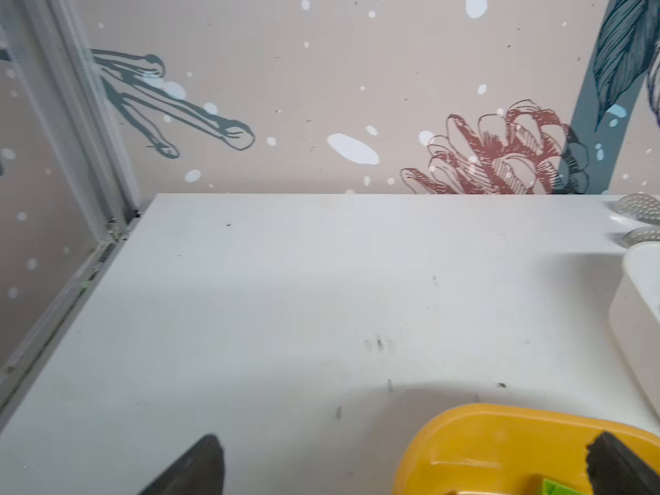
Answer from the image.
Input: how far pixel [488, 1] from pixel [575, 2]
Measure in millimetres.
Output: 100 mm
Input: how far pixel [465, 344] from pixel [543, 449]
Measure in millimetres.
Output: 109 mm
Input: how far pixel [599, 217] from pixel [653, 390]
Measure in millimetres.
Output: 256 mm
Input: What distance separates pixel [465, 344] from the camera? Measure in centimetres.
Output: 29.3 cm
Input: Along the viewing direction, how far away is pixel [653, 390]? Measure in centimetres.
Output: 23.0 cm
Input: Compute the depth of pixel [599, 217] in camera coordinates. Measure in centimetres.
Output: 42.0 cm
